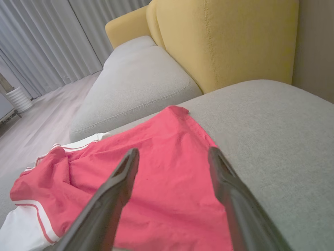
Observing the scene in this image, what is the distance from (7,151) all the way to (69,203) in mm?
2073

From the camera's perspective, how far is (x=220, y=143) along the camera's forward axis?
0.288 meters

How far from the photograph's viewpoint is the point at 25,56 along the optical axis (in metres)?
3.300

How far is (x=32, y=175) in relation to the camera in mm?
311

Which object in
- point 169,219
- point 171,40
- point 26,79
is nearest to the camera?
point 169,219

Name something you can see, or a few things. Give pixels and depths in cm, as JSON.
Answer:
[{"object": "yellow backrest", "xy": [226, 42], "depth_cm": 51.4}, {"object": "red cloth", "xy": [164, 188], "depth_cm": 23.6}]

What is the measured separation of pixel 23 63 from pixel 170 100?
4001 mm

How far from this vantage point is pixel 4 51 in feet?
10.434

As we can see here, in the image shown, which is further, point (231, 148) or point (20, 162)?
point (20, 162)

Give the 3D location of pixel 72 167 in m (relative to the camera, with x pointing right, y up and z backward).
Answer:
(-0.183, -0.082, -0.329)

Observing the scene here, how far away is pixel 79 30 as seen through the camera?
324.8 cm

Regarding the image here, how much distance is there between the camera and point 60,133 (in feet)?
5.259

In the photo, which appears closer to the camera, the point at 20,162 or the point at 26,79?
the point at 20,162

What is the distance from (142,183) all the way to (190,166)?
77 millimetres

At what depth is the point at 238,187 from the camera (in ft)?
0.245

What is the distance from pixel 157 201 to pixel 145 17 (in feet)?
9.247

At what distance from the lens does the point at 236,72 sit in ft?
1.847

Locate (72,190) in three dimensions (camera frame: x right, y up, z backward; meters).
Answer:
(-0.152, -0.105, -0.271)
